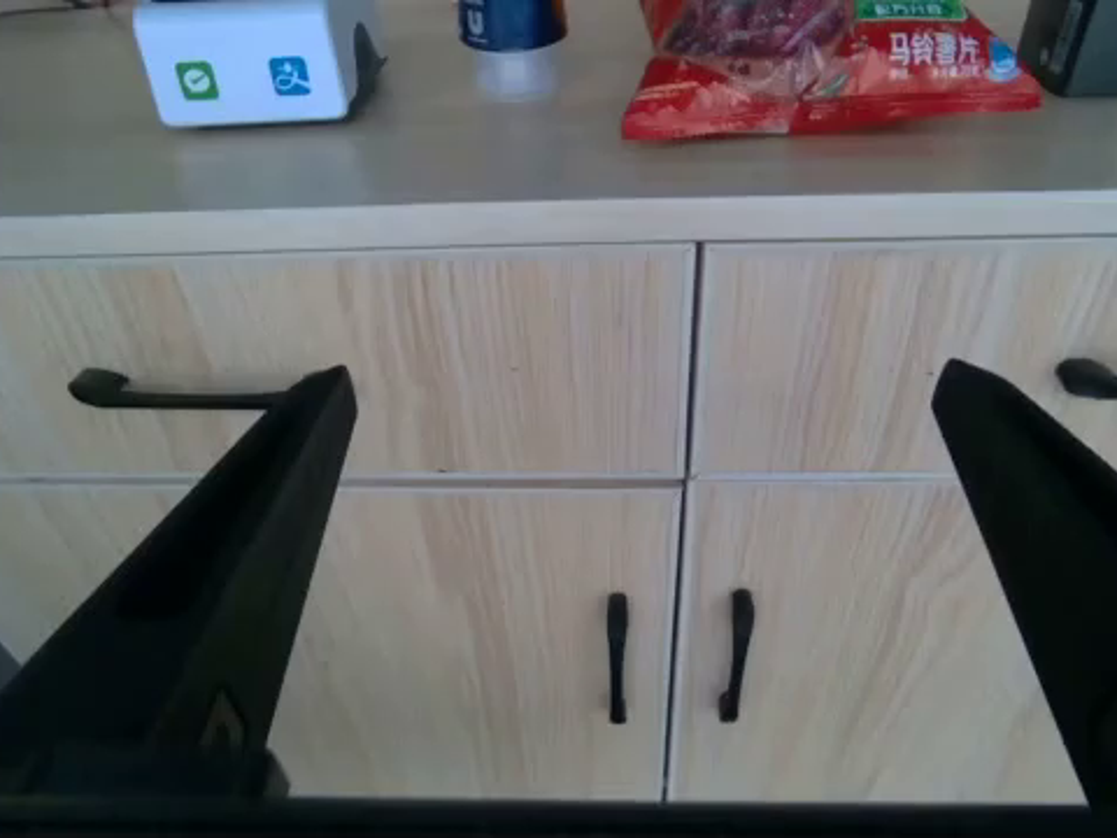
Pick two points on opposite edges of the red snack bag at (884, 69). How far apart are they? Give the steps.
True span ≈ 14.8 cm
Edge pixels: (648, 69), (1022, 69)
Apparent span = 1022 − 648 = 374 px
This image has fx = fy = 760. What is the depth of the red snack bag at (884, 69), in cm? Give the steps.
Distance from the camera = focal length × true span ÷ apparent span = 760 × 14.8 ÷ 374 = 30.1 cm
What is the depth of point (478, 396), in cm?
35.5
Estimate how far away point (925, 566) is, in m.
0.445
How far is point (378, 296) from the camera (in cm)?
31.7
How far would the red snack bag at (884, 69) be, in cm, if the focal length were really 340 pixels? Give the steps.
Distance from the camera = focal length × true span ÷ apparent span = 340 × 14.8 ÷ 374 = 13.5 cm
